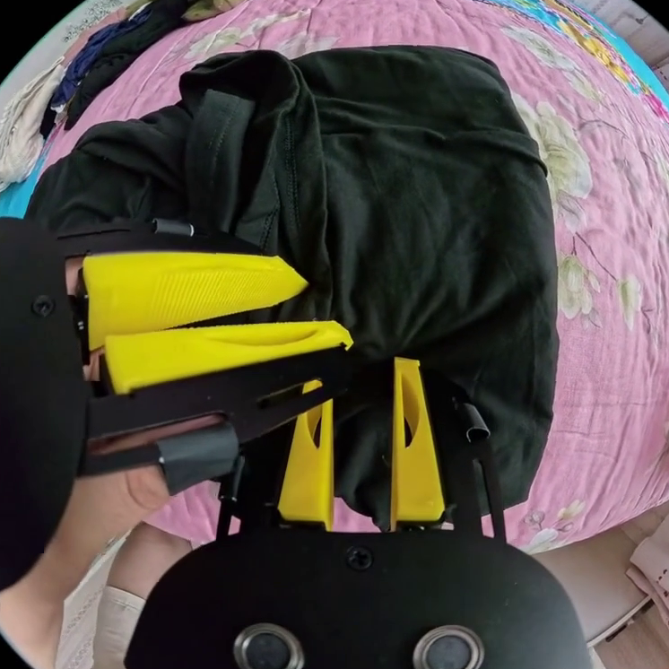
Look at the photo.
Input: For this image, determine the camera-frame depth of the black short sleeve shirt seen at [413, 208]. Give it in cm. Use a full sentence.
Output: Seen from the camera, the black short sleeve shirt seen at [413, 208] lies at a depth of 16.9cm.
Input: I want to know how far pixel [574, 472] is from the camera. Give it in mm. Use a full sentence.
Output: From the lens, pixel [574, 472] is about 169mm away.
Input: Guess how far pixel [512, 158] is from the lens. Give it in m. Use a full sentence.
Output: The estimated depth of pixel [512, 158] from the camera is 0.149m.
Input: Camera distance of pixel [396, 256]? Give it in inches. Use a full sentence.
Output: Along the camera's viewing axis, pixel [396, 256] is 6.5in out.
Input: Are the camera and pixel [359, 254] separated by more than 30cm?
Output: No.
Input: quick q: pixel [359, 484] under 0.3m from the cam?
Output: Yes.
